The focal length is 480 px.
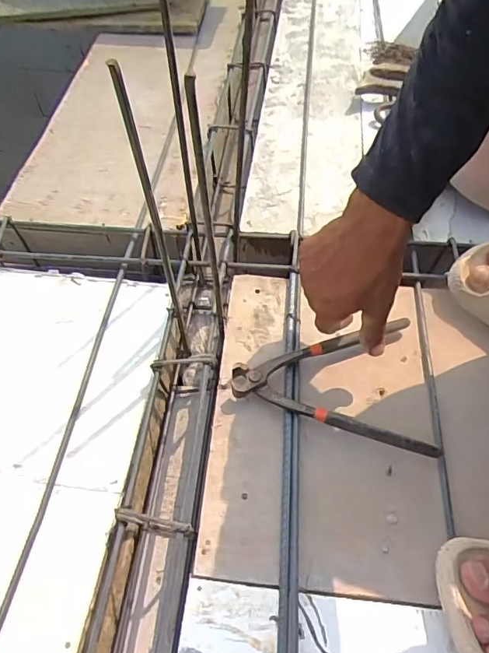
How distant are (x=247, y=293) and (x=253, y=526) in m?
0.277

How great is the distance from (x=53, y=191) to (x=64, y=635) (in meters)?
0.605

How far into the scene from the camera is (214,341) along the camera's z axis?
2.248 ft

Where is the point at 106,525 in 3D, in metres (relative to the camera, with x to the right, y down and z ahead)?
(-0.135, 0.194, 0.470)

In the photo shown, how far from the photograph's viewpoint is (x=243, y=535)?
0.452 metres

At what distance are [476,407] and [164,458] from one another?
36.5 centimetres

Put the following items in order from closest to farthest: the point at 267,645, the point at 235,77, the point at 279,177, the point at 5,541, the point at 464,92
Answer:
the point at 464,92 → the point at 267,645 → the point at 5,541 → the point at 279,177 → the point at 235,77

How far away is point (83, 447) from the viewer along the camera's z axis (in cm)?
51.6

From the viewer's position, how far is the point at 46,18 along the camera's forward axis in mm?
1064

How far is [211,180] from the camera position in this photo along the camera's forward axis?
2.690 ft

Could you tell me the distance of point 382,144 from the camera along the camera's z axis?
38.5 centimetres

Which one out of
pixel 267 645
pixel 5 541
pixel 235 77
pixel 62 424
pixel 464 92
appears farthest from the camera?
pixel 235 77

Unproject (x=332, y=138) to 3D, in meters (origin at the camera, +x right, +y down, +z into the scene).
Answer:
(0.145, -0.312, 0.799)

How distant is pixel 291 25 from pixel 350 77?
22.3 centimetres

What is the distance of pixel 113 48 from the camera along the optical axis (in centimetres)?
103.2

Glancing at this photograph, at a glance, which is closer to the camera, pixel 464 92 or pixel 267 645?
pixel 464 92

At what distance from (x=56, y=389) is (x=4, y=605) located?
218 mm

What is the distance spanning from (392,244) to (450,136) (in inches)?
3.57

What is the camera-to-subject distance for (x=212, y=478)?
0.479 metres

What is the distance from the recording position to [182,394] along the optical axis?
0.643m

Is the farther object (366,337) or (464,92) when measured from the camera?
(366,337)

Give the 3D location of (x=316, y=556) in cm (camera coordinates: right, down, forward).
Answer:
(6.6, 20.9, 44.0)

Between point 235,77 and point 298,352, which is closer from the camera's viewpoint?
point 298,352
